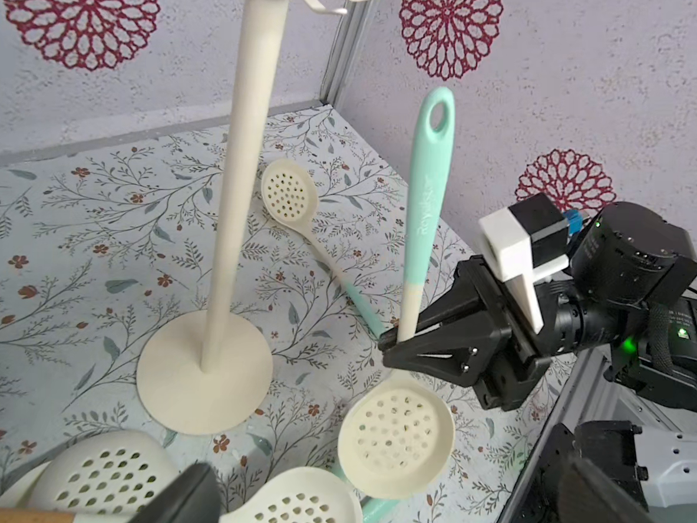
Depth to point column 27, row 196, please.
21.0 inches

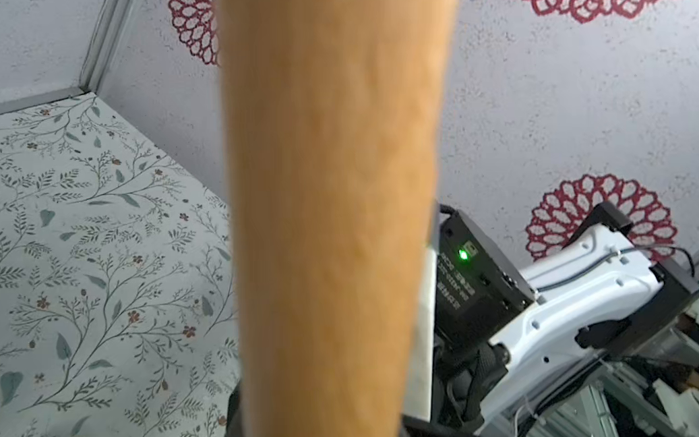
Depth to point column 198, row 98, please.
33.3 inches

